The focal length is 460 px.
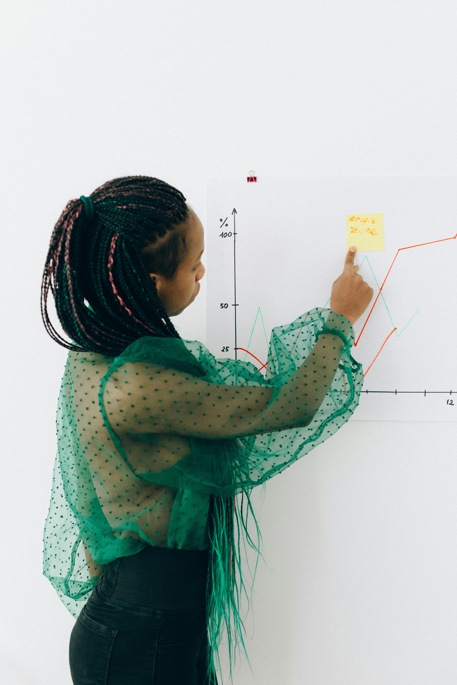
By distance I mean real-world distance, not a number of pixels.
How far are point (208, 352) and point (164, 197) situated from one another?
0.24 metres

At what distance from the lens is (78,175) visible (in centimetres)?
98

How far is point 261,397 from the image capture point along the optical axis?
26.4 inches

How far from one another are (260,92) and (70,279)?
0.60 metres

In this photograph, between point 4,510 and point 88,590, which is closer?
point 88,590

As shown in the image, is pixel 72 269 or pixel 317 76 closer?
pixel 72 269

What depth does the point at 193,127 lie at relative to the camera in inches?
37.6

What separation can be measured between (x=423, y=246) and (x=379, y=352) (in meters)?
0.23

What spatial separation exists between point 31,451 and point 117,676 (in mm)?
510

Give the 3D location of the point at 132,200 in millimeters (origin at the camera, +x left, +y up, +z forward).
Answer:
(135, 199, 648)

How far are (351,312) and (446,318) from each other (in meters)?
0.23

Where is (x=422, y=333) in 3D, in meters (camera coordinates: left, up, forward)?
(-0.39, 0.02, 0.93)

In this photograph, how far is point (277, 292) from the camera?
0.94m

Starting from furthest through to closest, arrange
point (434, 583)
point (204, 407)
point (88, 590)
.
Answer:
point (434, 583), point (88, 590), point (204, 407)

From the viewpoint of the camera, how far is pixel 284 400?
672 mm

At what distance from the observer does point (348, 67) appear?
94 cm

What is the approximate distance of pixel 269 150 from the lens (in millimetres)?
944

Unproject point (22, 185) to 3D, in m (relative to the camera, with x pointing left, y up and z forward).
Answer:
(0.44, 0.34, 1.00)

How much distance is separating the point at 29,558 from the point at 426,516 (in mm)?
865

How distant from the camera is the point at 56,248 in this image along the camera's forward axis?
64 cm

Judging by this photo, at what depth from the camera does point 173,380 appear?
617 millimetres

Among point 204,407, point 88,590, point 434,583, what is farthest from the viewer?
point 434,583
